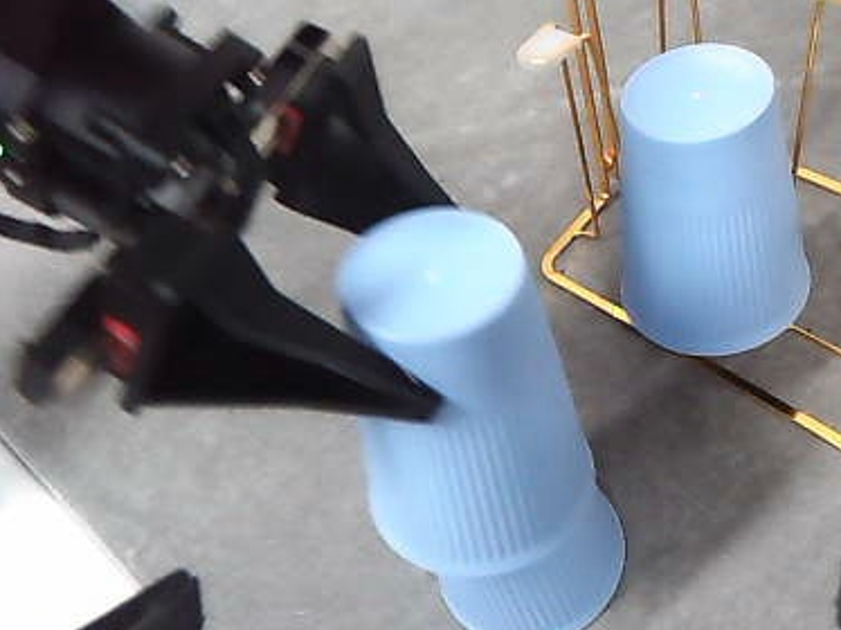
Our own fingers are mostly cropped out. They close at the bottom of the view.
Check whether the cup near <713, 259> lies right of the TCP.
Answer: Yes
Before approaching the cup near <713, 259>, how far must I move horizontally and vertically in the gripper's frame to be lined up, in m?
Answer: right: 0.075 / down: 0.035
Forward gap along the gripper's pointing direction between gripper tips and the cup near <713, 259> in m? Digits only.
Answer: 0.275
